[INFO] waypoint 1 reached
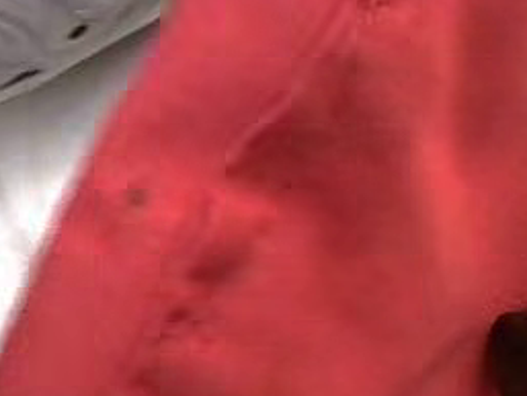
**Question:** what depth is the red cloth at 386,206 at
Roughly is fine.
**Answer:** 0.08 meters

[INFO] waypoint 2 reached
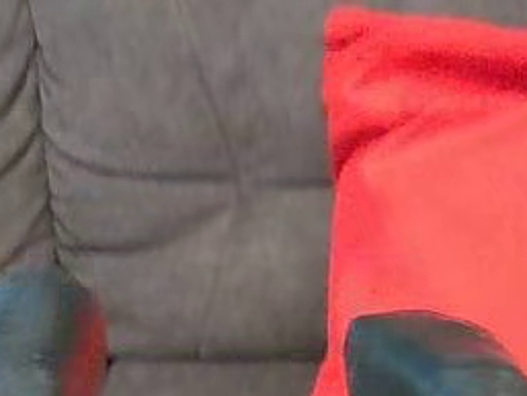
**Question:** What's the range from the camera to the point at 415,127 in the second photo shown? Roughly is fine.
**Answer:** 0.48 meters

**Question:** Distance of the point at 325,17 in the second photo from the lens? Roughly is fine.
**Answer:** 0.52 meters

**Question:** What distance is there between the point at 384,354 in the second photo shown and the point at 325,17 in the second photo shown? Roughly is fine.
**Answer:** 0.45 meters

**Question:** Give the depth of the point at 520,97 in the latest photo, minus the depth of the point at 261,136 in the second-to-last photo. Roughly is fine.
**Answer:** 0.41 meters

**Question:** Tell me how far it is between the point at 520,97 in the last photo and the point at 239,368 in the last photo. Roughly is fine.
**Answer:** 0.25 meters

